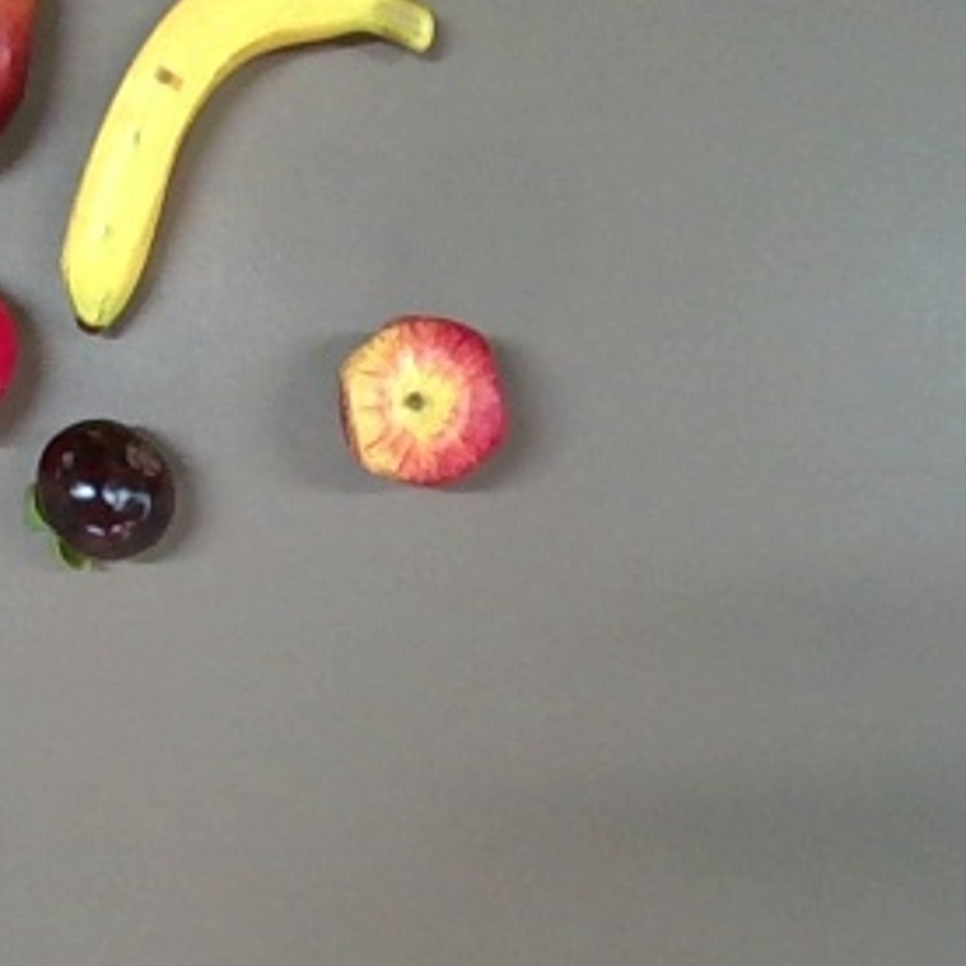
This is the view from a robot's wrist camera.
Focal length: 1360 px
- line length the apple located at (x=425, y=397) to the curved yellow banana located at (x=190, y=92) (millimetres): 159
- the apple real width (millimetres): 65
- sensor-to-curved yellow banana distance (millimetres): 552
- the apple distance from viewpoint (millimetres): 539
